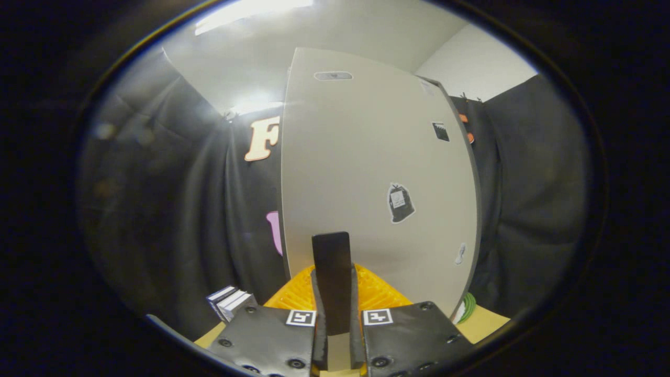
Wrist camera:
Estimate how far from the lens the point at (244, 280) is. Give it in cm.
67.1cm.
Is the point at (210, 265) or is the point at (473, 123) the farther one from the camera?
The point at (473, 123).
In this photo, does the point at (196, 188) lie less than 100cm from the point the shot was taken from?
Yes.
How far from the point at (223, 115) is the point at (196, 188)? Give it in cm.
57.8cm.
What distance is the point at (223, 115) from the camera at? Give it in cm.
79.2cm.
